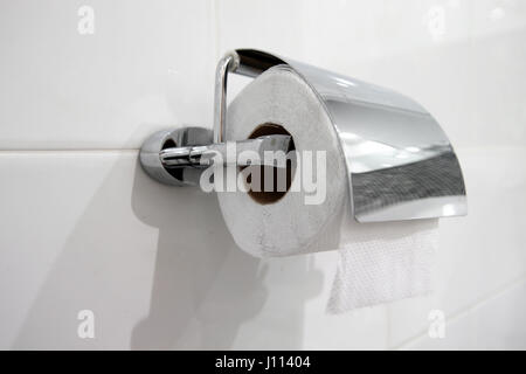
1. I'd like the distance from the camera to the toilet paper roll.
Looks like 37.0 cm.
2. How far from the camera would you say the spot at pixel (x=209, y=2) is?
Looks like 49.0 cm.
3. Estimate, in the real 3D scene, the distance from the toilet paper roll @ (x=327, y=220) to the chrome toilet paper holder @ (x=364, y=131).
I'd say 5.2 cm.
4. Identify whichever of the spot at pixel (x=54, y=295) and the chrome toilet paper holder lies farther from the camera.
I think the spot at pixel (x=54, y=295).
